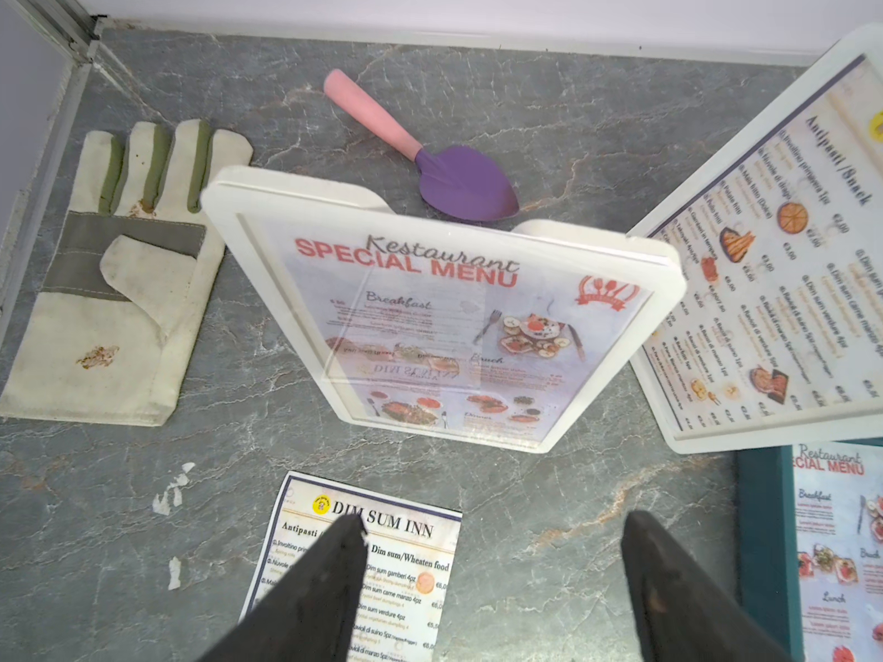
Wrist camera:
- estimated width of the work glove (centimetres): 13.6
